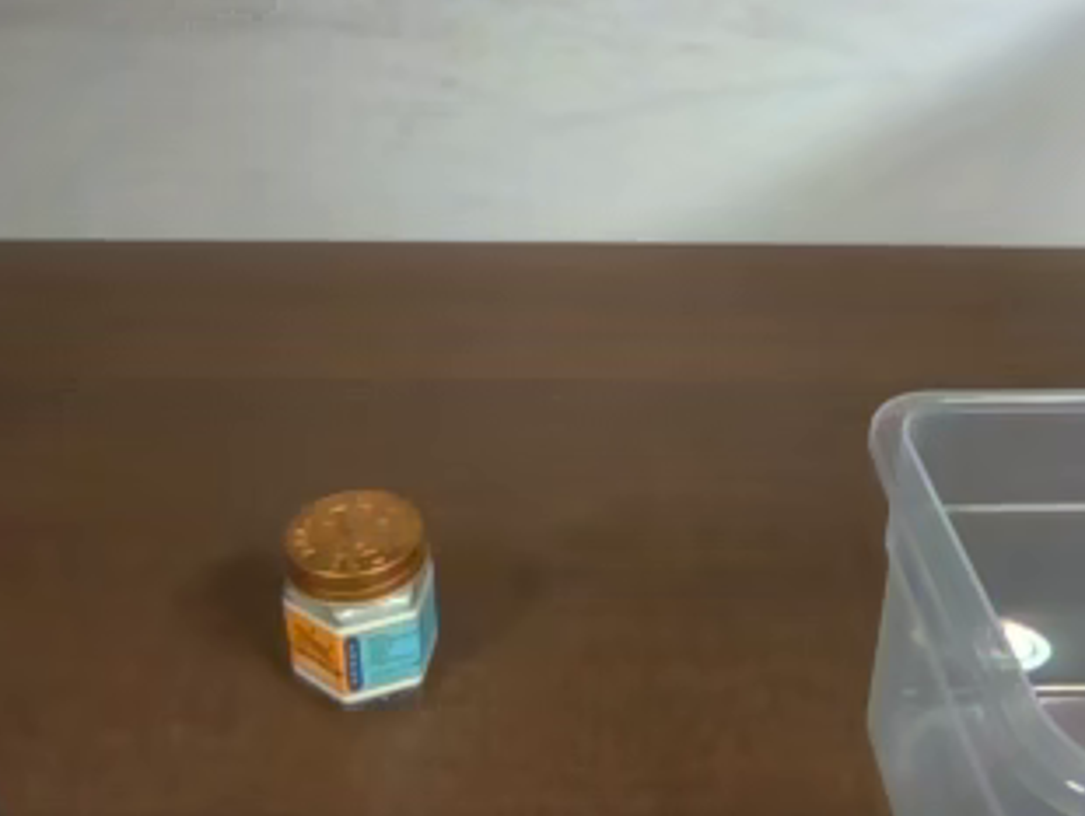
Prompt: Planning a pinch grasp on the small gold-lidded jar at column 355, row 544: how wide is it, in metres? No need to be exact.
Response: 0.04 metres.

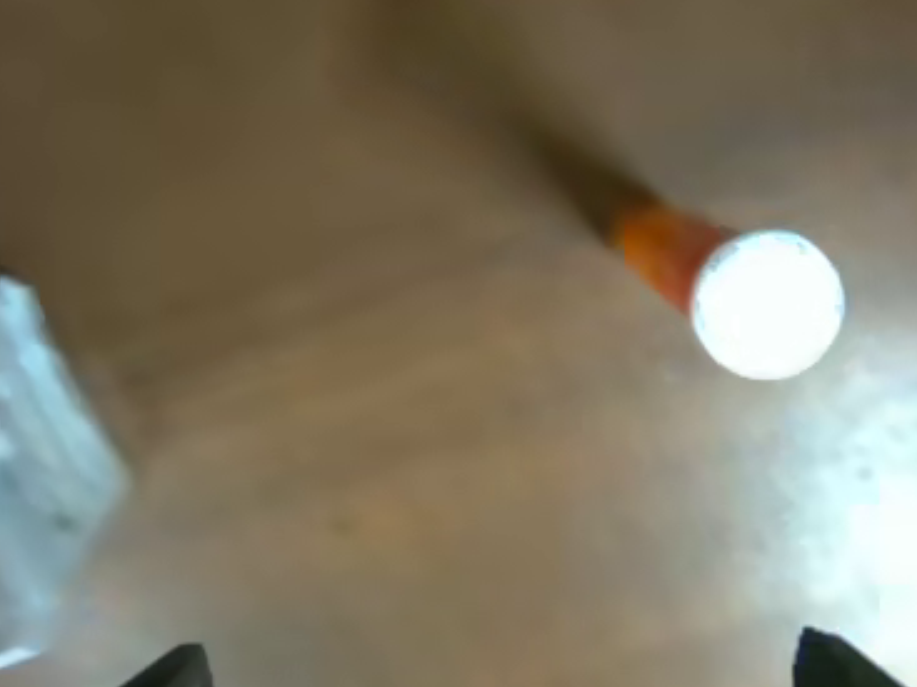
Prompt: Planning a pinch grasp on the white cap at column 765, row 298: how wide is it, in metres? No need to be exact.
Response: 0.03 metres.

